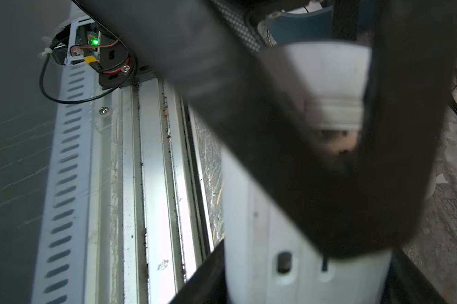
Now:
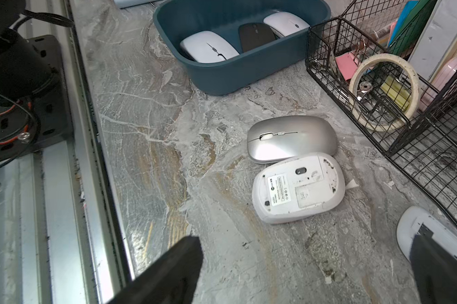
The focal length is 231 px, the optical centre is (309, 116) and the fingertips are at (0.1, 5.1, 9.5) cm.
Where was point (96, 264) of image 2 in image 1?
[178, 198]
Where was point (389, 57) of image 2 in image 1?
out of view
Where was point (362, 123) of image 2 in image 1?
out of view
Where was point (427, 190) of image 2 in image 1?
out of view
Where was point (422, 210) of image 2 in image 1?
out of view
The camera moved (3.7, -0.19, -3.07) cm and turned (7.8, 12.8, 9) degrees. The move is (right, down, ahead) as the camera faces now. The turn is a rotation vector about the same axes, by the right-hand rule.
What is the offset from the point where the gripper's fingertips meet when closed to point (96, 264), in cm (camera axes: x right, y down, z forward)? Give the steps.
Match in image 1: (178, 198)
Lens distortion: small, but non-square pixels can throw off triangulation
Depth by eye ≈ 21.0 cm
Right of the camera ≈ -19.4 cm
Down from the camera ≈ 12.6 cm
From the fingertips = (right, down, depth) - fingertips = (-19.4, 12.6, 21.0) - (0.1, 5.1, 9.5) = (-19.5, 7.5, 11.5) cm
Would the fingertips close on that exact spot? no
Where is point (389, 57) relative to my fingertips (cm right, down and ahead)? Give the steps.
Match in image 1: out of view, so can't triangulate
Depth by eye ≈ 29.4 cm
Right of the camera ≈ 10.2 cm
Down from the camera ≈ -7.1 cm
From the fingertips = (right, down, depth) - fingertips = (10.2, -7.1, 29.4) - (0.1, 5.1, 9.5) = (10.1, -12.2, 19.9) cm
Would the fingertips close on that exact spot? no
